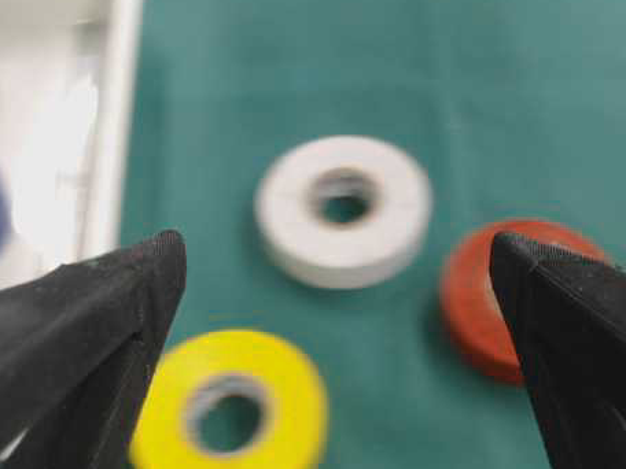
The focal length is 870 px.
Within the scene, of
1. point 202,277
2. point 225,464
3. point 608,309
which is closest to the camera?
point 608,309

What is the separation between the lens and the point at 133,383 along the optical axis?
14.0 centimetres

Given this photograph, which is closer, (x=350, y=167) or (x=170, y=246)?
(x=170, y=246)

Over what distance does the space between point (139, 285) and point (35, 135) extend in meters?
0.347

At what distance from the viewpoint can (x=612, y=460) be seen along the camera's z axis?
12.7cm

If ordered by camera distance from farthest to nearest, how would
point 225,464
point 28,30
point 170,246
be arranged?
point 28,30 → point 225,464 → point 170,246

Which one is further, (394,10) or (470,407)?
(394,10)

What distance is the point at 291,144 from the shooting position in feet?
1.482

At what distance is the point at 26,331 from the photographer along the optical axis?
10.6 cm

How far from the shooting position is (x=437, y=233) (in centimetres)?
41.8

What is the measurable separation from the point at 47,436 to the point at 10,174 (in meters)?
0.338

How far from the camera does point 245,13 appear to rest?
509 mm

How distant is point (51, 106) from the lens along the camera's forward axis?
1.543 feet

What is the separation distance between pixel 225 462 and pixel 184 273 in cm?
18.4

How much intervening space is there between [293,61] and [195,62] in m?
0.055

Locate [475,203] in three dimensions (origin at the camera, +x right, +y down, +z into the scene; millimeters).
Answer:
(80, -15, 427)

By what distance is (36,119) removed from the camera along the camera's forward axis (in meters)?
0.465

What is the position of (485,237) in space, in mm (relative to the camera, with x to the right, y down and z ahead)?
(78, 2, 394)

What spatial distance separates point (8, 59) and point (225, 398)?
0.809 feet

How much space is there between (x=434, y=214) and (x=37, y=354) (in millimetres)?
336

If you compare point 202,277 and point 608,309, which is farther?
point 202,277

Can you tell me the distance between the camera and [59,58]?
491 mm

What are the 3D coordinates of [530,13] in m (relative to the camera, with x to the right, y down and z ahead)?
(0.127, -0.129, 0.504)
